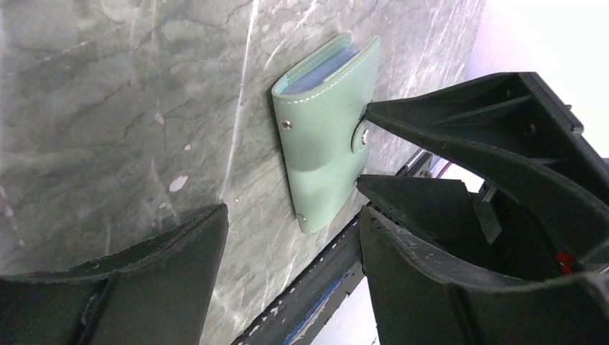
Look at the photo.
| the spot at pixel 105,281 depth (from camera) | 6.1 cm |
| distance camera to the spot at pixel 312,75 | 16.6 cm |
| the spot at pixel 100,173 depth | 10.0 cm |
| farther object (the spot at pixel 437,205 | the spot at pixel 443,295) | the spot at pixel 437,205 |
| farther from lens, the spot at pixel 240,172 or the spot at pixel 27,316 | the spot at pixel 240,172 |
